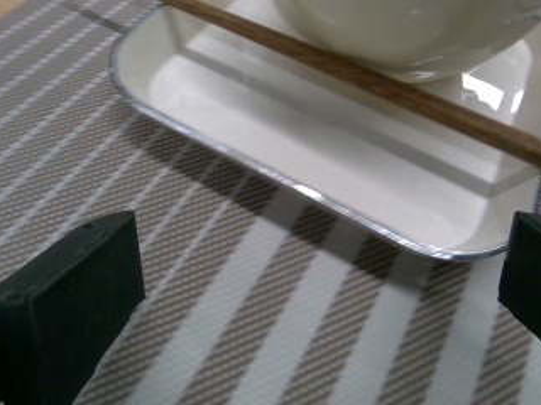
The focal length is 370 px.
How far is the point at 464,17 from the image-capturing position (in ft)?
0.318

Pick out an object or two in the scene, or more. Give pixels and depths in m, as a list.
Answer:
- plate (335, 169): 0.131 m
- chopstick (437, 105): 0.116 m
- bowl (401, 29): 0.105 m

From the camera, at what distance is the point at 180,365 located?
10.1 cm

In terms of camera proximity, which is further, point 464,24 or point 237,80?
point 237,80

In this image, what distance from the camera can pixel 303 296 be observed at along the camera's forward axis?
0.111 meters

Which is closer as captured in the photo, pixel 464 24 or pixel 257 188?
pixel 464 24

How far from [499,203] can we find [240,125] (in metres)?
0.096

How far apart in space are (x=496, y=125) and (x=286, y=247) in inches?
3.02

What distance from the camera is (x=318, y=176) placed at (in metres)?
0.130

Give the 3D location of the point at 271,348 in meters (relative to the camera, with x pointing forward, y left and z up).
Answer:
(0.104, 0.000, -0.041)

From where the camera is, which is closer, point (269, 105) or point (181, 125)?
point (181, 125)

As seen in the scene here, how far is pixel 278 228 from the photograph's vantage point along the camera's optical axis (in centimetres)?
12.2

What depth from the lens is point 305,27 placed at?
127mm

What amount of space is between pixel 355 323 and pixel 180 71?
117 mm

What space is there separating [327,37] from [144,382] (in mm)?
118

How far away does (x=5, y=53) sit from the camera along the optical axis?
15.7 centimetres

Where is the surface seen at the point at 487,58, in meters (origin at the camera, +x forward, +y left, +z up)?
(0.123, -0.075, 0.050)

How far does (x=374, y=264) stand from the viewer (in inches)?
4.58
